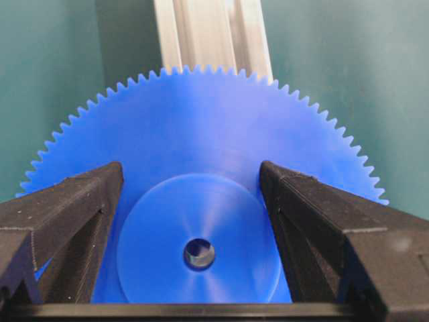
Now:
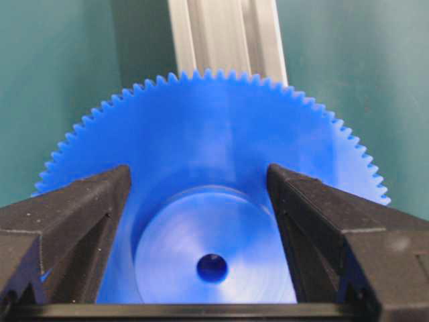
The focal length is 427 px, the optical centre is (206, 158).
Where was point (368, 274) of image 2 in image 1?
on the gripper
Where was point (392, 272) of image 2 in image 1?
on the gripper
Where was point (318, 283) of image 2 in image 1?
on the gripper
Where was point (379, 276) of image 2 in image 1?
on the gripper
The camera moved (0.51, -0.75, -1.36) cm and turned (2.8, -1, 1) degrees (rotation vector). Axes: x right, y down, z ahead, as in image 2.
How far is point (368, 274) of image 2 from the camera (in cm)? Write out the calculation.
Same point in image 1: it moves with the camera, so can't triangulate
Depth by eye ≈ 7.3 cm
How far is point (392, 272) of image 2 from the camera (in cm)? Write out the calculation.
Same point in image 1: it moves with the camera, so can't triangulate
Depth by eye ≈ 7.3 cm
